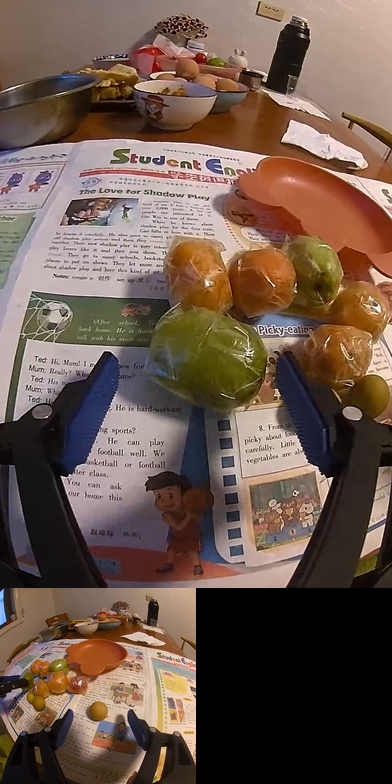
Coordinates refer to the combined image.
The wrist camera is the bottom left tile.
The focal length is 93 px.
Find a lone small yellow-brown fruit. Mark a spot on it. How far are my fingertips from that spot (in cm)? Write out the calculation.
Where the fingertips would meet: pixel (100, 712), depth ≈ 12.9 cm
Lone small yellow-brown fruit: pixel (98, 711), depth ≈ 11.9 cm
Ahead = object depth − fingertip depth = 11.9 − 12.9 = -1.0 cm
Right of the fingertips ≈ -0.3 cm
Down from the fingertips ≈ -0.5 cm
Total distance = √(ahead² + right² + down²) = √((-1.0)² + (-0.3)² + (-0.5)²) = 1.2 cm
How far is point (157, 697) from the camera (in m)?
0.15
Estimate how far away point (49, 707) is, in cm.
14.7
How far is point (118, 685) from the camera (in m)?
0.17
